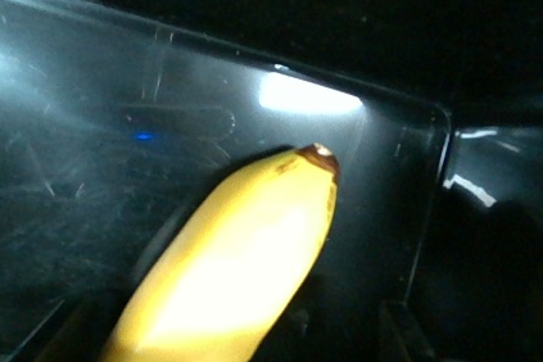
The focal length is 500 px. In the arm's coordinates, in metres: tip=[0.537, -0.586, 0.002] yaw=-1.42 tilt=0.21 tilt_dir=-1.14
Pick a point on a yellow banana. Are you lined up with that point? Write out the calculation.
Yellow banana: at (222, 306)
Where the gripper would land: (234, 332)
Error right in the picture ~ -0.008 m
Error up in the picture ~ 0.021 m
Picture right, in the arm's axes = (cos(yaw), sin(yaw)) = (cos(-1.42), sin(-1.42)) = (0.150, -0.989)
Picture up, in the arm's axes = (-sin(yaw), cos(yaw)) = (0.989, 0.150)
Move = error right * picture right + error up * picture up = -0.008 * (0.150, -0.989) + 0.021 * (0.989, 0.150) = (0.020, 0.011) m
New position = tip + move = (0.537, -0.586) + (0.020, 0.011) = (0.557, -0.575) m
Length of the move = sqrt(0.020**2 + 0.011**2) = 0.023 m
Lined up (within 0.02 m)? 0.023 >= 0.02, so no
